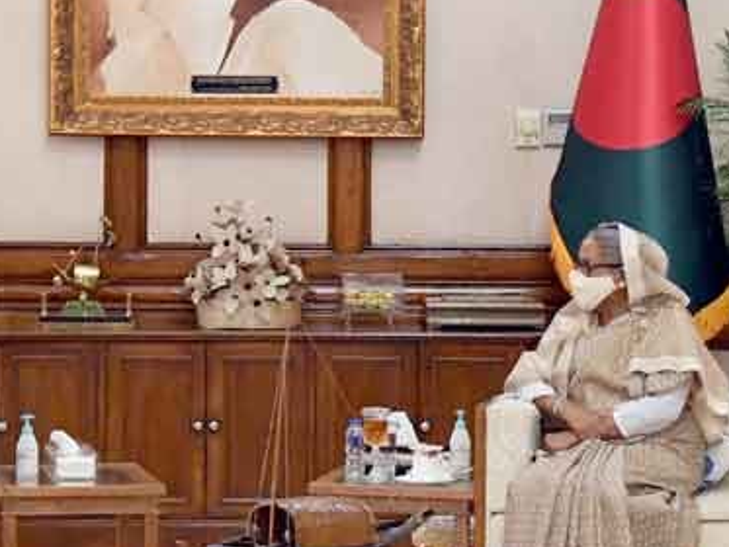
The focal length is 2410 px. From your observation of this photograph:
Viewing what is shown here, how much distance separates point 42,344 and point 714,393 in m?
2.43

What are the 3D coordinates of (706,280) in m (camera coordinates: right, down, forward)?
(1.15, 0.02, 8.19)

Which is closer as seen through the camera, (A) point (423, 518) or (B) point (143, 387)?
(A) point (423, 518)

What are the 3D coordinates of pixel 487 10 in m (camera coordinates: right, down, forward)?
(0.44, -0.95, 8.68)

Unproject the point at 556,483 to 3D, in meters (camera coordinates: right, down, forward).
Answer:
(0.52, 0.57, 6.59)

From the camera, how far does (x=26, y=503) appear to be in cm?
678

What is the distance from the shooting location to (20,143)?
28.1 feet

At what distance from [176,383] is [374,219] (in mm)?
1016

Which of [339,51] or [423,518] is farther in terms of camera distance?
[339,51]

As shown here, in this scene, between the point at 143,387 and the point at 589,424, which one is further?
the point at 143,387

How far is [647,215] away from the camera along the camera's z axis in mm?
8129

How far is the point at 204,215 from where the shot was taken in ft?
28.3

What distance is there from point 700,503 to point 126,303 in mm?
2504

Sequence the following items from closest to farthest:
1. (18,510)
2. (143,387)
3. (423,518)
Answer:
(423,518), (18,510), (143,387)

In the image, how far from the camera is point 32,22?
8.56m

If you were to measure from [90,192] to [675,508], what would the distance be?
2.83m

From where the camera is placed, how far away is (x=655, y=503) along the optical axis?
6633 mm

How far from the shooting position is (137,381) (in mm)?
8157

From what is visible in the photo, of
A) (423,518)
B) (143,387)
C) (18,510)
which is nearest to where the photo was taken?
(423,518)

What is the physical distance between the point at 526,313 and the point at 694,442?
156 centimetres

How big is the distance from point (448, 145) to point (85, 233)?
1.34 m

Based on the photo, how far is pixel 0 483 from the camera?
273 inches

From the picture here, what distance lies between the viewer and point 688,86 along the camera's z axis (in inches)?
324
